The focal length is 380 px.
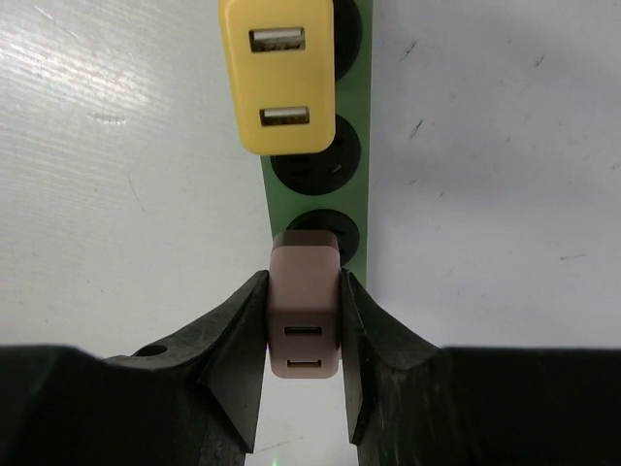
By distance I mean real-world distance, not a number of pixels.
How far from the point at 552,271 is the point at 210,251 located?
220 mm

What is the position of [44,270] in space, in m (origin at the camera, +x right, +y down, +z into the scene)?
(-0.150, 0.022, 0.206)

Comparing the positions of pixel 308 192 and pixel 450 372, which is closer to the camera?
pixel 450 372

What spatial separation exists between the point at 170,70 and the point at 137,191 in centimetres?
6.2

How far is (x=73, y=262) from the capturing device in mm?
205

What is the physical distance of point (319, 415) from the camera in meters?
0.321

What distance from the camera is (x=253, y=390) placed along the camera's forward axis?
9.9 centimetres

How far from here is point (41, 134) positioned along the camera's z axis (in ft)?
0.542

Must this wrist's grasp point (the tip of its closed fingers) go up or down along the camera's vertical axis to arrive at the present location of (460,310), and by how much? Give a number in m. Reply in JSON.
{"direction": "down", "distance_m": 0.036}

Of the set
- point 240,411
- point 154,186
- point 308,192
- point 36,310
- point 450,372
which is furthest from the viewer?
point 36,310

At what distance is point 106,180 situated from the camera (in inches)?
7.11

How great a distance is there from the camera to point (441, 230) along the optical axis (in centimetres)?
22.1

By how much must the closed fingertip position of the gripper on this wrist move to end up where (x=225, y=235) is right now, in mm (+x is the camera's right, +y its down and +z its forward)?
(-45, -16, 57)

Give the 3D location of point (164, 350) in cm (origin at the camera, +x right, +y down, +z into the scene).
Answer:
(-2.9, 2.3, 7.2)

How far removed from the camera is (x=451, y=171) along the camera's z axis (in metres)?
0.199

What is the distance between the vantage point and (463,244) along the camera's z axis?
0.229 meters

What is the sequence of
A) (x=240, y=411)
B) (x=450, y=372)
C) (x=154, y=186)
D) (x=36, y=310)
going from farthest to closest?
(x=36, y=310), (x=154, y=186), (x=240, y=411), (x=450, y=372)

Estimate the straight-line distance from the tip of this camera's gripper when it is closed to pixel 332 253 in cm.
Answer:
1.5

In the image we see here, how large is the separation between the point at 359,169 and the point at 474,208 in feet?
0.297

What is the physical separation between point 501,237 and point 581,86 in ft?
0.292

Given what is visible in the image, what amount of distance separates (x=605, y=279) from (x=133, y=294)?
31.0 centimetres

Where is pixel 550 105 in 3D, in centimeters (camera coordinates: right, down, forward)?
(11.3, -6.1, 18.4)

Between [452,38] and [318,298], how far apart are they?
12.5cm

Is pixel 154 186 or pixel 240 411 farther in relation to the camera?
pixel 154 186

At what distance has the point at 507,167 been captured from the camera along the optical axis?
202 millimetres

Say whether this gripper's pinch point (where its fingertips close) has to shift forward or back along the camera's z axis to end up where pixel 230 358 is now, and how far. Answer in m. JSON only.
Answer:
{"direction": "back", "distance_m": 0.074}

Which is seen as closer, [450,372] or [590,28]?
[450,372]
